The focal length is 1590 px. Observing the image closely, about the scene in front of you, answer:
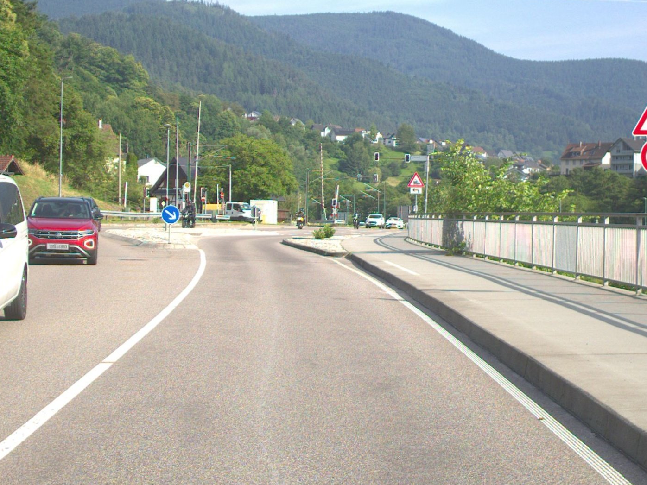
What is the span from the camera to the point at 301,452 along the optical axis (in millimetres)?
9701

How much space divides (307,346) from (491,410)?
521 cm

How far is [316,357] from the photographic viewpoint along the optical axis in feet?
50.7

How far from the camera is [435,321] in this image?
2016cm

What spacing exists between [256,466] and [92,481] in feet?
3.33

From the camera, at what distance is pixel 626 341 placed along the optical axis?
15.6 m

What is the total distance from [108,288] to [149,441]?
654 inches

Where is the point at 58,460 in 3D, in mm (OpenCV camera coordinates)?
(-1532, 1252, 9211)

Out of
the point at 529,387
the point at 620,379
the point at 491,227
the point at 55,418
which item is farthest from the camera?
the point at 491,227

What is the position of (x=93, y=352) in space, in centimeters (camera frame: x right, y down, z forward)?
(-225, 107, 1557)

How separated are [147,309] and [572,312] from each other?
5981 mm

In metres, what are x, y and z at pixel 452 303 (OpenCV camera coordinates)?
(1.83, 0.87, 22.64)

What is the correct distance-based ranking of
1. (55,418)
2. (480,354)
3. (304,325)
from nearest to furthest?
1. (55,418)
2. (480,354)
3. (304,325)

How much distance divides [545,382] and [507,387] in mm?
602

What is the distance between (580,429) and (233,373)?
406 cm

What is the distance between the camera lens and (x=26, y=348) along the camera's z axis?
52.8 feet

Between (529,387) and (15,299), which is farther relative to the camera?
(15,299)

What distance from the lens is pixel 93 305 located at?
74.1 feet

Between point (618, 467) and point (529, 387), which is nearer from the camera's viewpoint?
point (618, 467)

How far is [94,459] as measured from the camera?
9302 mm

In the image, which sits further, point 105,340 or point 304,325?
point 304,325

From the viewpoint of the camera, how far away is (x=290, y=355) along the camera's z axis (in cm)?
1562

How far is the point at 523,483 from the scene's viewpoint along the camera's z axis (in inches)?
343
